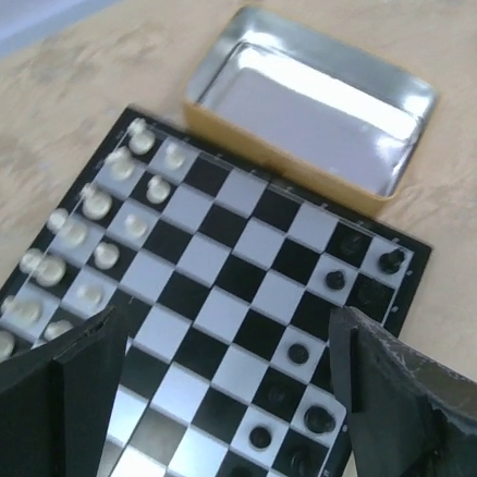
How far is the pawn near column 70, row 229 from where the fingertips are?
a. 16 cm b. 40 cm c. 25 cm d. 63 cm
c
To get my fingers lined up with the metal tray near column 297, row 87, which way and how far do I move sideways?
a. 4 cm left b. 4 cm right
b
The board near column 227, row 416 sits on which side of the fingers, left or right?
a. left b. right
a
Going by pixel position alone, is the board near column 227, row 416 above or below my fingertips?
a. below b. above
a
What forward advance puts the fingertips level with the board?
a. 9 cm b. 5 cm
b
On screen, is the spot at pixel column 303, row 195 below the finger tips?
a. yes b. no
b
